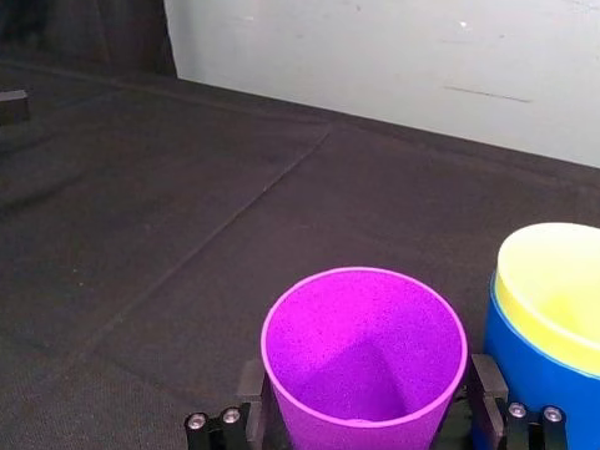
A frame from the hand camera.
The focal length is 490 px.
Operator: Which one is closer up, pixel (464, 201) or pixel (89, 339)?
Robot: Pixel (89, 339) is in front.
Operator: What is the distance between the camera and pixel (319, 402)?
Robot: Its depth is about 0.201 meters.
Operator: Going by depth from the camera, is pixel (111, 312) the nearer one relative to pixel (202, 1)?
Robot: Yes.
